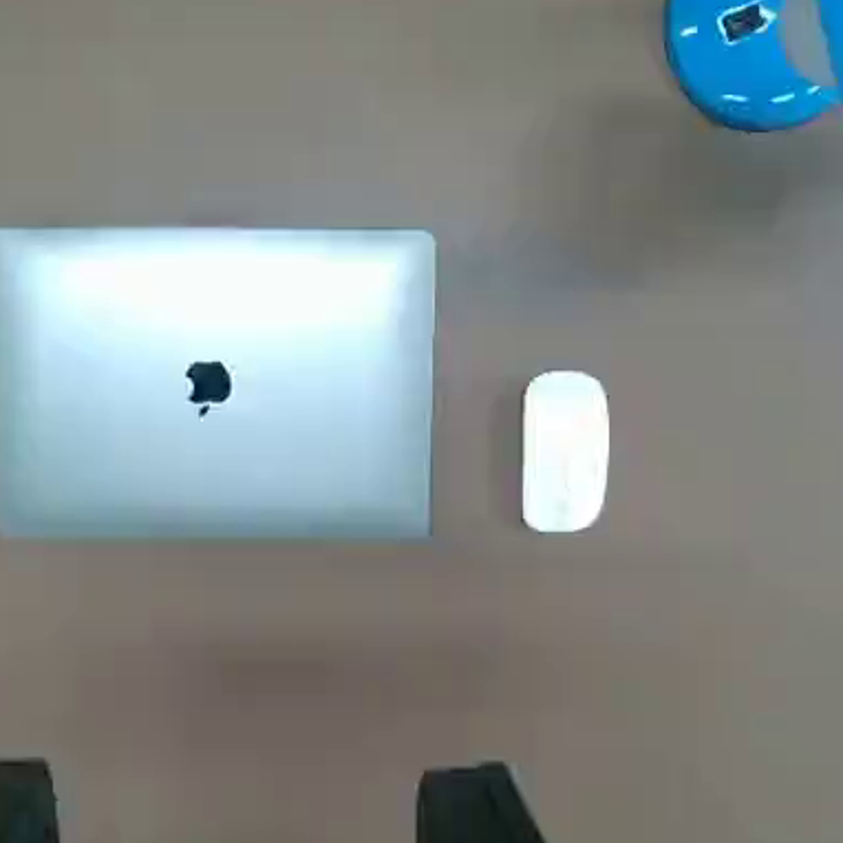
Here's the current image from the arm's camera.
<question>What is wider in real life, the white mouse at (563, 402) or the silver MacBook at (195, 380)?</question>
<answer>silver MacBook</answer>
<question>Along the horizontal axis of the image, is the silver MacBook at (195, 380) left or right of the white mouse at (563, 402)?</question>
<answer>left</answer>
